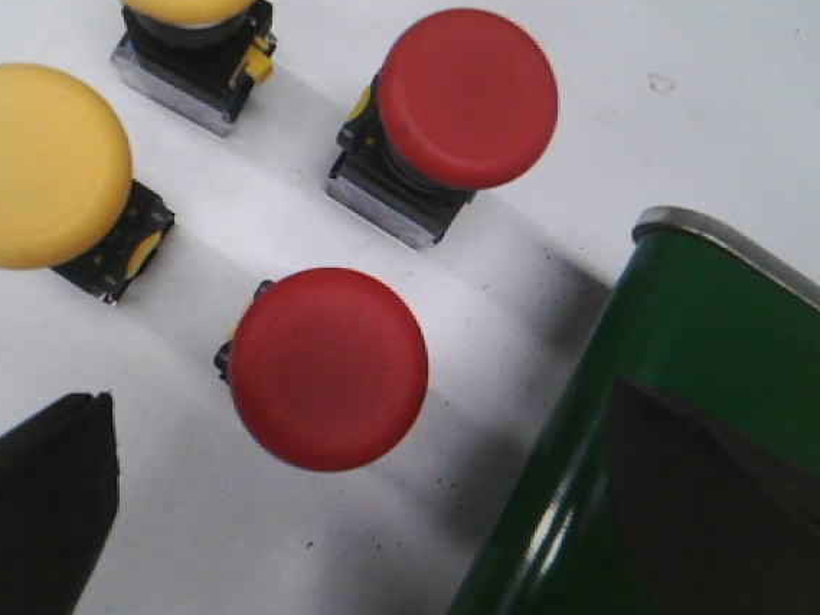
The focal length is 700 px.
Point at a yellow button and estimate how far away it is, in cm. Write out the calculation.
Position in the image: (20, 166)
Edge pixels: (20, 64), (20, 268)
Size in the image = 268 − 64 = 204 px
True size ≈ 3.8 cm
Distance from the camera = focal length × true size ÷ size in the image = 700 × 3.8 ÷ 204 = 13.0 cm
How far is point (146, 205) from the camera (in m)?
0.17
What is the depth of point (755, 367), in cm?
15.1
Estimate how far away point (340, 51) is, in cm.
22.3
